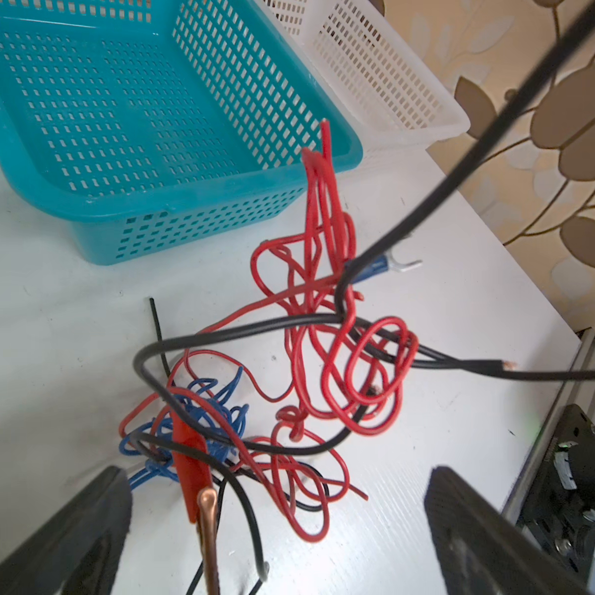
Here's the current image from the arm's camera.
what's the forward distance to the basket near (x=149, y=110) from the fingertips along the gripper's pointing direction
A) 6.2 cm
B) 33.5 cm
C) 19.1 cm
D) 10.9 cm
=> B)
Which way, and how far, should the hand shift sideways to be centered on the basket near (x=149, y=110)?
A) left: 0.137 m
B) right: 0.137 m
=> A)
